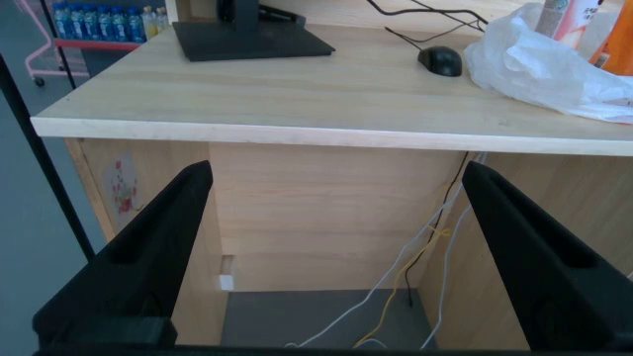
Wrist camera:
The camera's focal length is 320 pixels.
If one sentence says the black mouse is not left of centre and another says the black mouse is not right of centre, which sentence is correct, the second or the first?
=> The first
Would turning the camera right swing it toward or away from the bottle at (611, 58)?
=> Toward
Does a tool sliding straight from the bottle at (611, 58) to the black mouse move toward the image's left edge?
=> Yes
